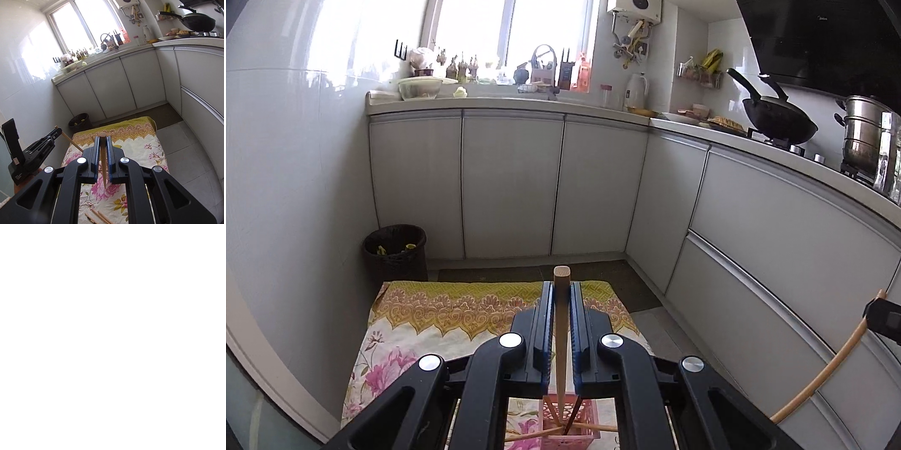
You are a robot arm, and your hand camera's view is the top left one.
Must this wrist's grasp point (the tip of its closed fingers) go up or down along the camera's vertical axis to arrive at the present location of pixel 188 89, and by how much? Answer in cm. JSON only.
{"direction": "up", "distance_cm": 20.3}

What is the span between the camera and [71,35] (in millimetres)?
1359

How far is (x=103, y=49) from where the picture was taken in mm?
1411

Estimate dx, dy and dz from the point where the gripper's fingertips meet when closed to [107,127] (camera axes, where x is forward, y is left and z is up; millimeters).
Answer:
(636, 26, -77)

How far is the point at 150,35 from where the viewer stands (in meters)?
1.132

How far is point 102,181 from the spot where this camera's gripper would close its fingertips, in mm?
424

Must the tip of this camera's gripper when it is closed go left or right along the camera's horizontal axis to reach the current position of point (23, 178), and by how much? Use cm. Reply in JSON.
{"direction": "left", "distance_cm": 14.6}

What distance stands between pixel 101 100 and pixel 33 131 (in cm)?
80.5

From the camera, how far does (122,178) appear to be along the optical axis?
0.210 feet

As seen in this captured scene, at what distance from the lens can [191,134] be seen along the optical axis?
755mm

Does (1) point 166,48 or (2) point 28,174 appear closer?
(2) point 28,174

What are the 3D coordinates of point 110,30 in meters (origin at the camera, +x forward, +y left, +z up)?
(1.324, -0.005, 1.298)

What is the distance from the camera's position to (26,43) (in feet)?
2.203

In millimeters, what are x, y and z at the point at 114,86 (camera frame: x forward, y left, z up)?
(1136, -26, 278)

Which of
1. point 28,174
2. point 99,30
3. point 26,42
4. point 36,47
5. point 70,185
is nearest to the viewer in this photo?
point 70,185

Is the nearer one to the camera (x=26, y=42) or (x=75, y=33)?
(x=26, y=42)

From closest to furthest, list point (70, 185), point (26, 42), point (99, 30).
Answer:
point (70, 185) < point (26, 42) < point (99, 30)

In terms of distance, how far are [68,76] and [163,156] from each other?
113.2 centimetres

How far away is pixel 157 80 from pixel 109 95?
1.915 ft

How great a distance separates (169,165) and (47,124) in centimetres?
108.0

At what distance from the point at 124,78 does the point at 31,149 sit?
1.064 metres

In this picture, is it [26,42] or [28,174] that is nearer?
[28,174]

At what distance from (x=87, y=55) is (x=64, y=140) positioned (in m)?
1.293

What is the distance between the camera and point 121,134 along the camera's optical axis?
671 mm

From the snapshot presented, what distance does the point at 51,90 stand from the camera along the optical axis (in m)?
1.014

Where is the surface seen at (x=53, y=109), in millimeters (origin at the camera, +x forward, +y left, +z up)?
(986, 599, 25)

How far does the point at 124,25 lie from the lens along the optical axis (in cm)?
118.6
